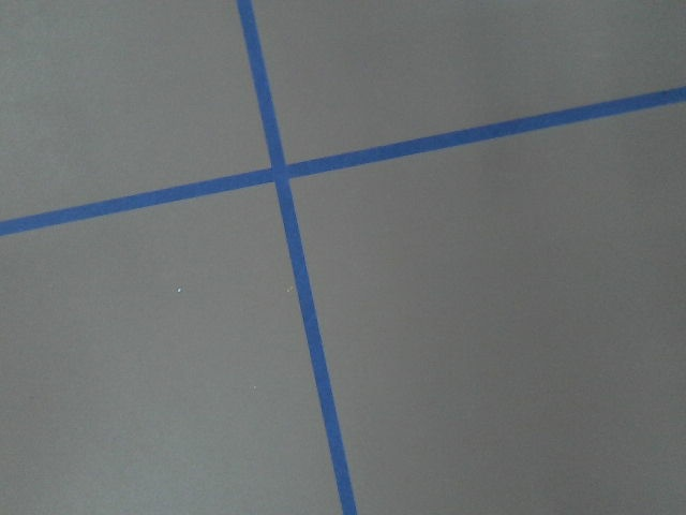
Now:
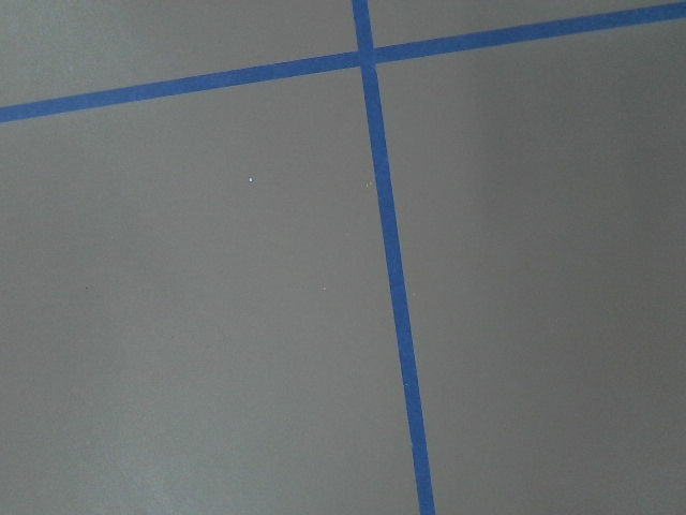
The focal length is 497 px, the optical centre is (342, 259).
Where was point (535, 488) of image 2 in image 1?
out of view
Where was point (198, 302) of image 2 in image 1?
[137, 407]
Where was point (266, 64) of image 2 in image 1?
[187, 184]
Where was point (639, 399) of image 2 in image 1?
[554, 474]
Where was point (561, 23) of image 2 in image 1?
[455, 133]
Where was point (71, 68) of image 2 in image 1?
[6, 196]
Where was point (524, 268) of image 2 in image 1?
[439, 359]
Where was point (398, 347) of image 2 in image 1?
[327, 438]
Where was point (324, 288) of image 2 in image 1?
[254, 387]
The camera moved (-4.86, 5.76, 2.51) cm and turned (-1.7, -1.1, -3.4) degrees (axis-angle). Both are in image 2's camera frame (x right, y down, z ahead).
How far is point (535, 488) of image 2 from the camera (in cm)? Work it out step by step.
Match in image 1: out of view, so can't triangulate
Depth by eye ≈ 33.4 cm
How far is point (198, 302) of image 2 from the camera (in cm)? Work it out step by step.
Match in image 1: (137, 407)
Lens distortion: small
Corrected for the turn = (137, 407) rotated by (1.7, 1.1, 3.4) degrees = (142, 378)
Shift in y = 378 - 302 = 76 px
Pixels from centre = 378 - 259 = 119 px
Depth = (focal length × move down - pixels from centre × move ahead) / shift = (497 × 5.76 - 119 × 2.51) / 76 = (2862.72 - 298.69) / 76 = 2564.03 / 76 = 33.7 cm
